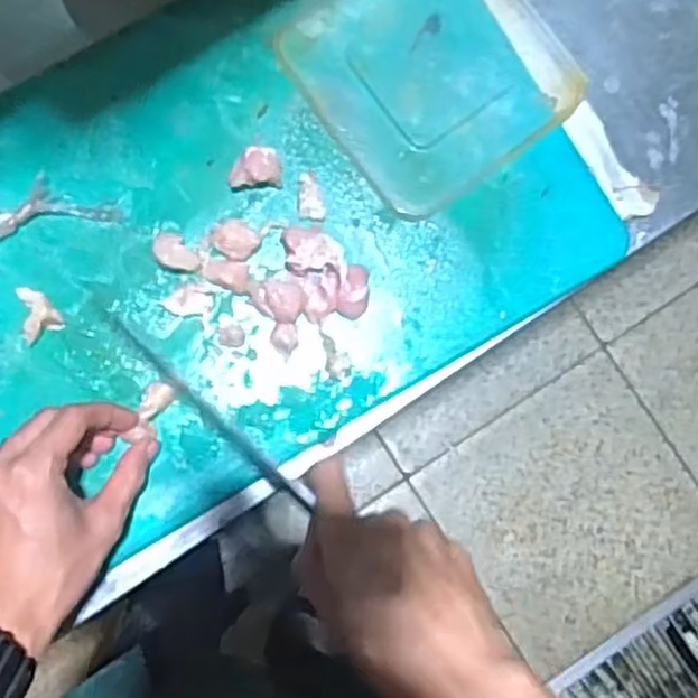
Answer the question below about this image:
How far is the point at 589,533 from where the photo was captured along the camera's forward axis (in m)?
1.34

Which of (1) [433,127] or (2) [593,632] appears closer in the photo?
(1) [433,127]

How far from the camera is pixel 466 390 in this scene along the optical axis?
1349 millimetres

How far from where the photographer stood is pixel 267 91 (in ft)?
1.74

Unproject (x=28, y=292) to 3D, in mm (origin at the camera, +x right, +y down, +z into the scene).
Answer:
(-200, -35, 502)

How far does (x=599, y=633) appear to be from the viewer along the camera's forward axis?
1.33 m

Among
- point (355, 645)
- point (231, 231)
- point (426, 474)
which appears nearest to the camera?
point (355, 645)

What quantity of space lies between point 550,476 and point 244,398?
0.93 metres

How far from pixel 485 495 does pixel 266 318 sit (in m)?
0.90

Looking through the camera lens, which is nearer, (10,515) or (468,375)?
(10,515)

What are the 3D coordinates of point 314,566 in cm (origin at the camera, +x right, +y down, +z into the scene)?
(-1.8, 11.3, 42.9)

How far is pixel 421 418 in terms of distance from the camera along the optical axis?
1332mm

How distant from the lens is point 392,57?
0.54 m

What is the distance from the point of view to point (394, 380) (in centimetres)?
52.8

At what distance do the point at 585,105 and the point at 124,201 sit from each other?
314 millimetres

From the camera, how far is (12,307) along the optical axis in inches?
19.78

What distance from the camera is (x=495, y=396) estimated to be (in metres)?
1.35

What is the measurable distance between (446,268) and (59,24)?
0.984 ft

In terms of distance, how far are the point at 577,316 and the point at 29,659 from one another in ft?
3.72

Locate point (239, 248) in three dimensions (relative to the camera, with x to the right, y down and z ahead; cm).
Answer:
(-6.9, -6.4, 51.4)

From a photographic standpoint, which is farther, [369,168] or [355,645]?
[369,168]

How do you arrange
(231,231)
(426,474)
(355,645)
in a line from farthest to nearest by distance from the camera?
(426,474)
(231,231)
(355,645)

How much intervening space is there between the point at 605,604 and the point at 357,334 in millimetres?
992
